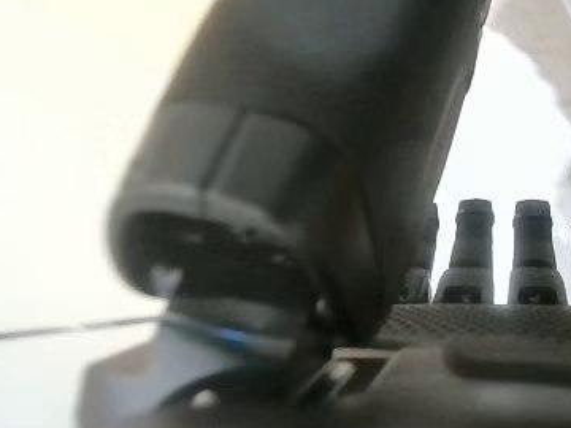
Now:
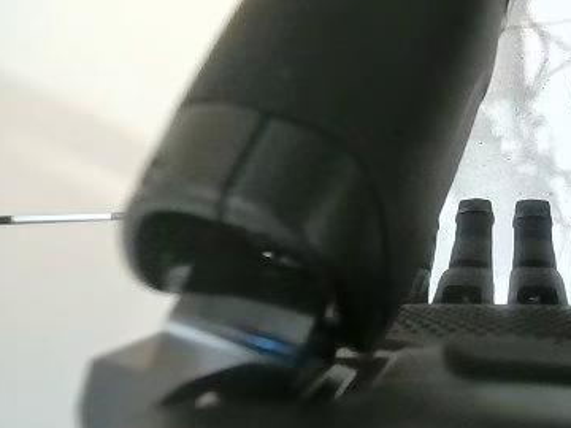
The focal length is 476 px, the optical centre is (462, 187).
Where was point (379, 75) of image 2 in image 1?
on the gripper
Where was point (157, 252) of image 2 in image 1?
on the gripper
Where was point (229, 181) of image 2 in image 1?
on the gripper
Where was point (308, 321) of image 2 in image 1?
on the gripper
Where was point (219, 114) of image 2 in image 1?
on the gripper
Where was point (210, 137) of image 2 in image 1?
on the gripper
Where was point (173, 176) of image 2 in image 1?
on the gripper
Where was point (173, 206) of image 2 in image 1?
on the gripper
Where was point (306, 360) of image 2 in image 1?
on the gripper
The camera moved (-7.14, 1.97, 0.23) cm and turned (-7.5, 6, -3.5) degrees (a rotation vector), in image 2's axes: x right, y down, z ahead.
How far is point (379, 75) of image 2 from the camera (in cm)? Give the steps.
Same point in image 1: it moves with the camera, so can't triangulate
Depth by eye ≈ 5.8 cm
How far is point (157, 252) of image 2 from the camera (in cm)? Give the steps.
Same point in image 1: it moves with the camera, so can't triangulate
Depth by eye ≈ 5.6 cm
